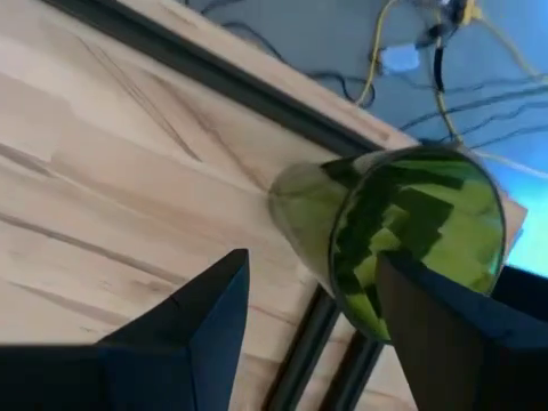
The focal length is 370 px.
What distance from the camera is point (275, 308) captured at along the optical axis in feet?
1.040

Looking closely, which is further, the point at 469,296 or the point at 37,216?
the point at 37,216

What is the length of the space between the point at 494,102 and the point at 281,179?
4.245 ft

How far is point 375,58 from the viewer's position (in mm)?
1154

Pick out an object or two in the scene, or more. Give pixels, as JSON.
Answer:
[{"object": "green faceted cup", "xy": [407, 230]}]

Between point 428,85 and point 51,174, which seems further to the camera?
point 428,85

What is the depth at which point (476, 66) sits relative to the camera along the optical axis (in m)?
1.246

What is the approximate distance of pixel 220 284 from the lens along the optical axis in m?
0.080

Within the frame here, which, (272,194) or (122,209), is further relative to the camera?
(272,194)

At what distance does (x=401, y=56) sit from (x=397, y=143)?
0.997 metres

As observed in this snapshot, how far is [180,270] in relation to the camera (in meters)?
0.291

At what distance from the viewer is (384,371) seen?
0.351 metres

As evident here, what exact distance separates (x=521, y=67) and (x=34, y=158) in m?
1.541

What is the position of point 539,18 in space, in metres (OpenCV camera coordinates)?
(0.944, -0.663, 1.291)

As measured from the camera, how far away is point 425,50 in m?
1.199

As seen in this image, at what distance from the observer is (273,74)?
0.928 feet

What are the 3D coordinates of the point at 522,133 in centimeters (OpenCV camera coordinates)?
(90.1, -26.3, 131.9)

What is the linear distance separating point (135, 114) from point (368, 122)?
186 millimetres
